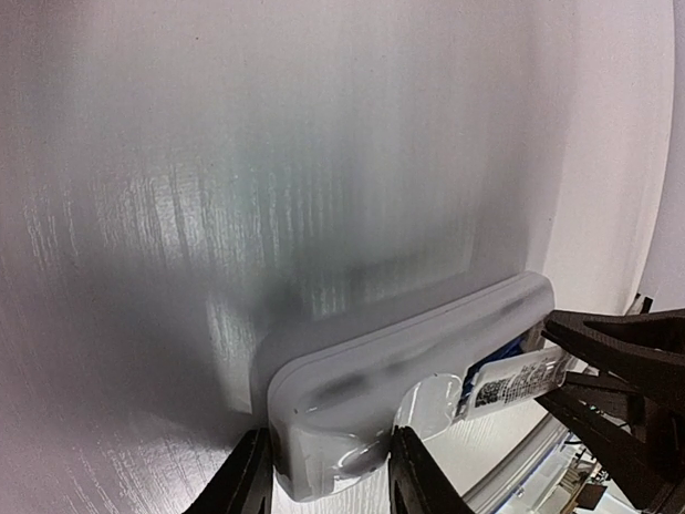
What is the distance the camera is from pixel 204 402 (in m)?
0.081

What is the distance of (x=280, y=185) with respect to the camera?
0.076 m

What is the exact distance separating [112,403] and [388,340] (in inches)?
2.82

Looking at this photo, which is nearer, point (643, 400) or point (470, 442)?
point (643, 400)

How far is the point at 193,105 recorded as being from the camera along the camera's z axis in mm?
60

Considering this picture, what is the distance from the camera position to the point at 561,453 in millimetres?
499

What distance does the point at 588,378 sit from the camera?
0.457ft

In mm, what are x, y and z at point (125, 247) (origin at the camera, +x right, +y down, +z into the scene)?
(-39, -2, 61)

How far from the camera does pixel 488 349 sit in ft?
0.370

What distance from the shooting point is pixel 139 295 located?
0.214 ft

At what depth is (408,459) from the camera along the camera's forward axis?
0.249 feet

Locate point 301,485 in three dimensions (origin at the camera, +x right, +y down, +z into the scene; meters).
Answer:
(-0.010, 0.059, 0.084)

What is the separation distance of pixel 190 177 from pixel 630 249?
0.462 m

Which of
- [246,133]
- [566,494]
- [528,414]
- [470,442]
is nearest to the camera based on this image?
[246,133]

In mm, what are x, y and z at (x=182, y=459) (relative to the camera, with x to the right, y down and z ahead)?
(-41, 53, 82)

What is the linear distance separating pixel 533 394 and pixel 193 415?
4.74 inches

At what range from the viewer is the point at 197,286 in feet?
0.237

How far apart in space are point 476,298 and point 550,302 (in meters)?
0.041

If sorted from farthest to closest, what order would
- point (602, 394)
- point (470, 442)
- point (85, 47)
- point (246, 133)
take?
point (470, 442)
point (602, 394)
point (246, 133)
point (85, 47)

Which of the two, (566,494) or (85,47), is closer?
(85,47)

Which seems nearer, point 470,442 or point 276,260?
point 276,260

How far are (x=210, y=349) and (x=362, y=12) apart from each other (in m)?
0.083

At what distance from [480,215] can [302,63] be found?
3.21 inches
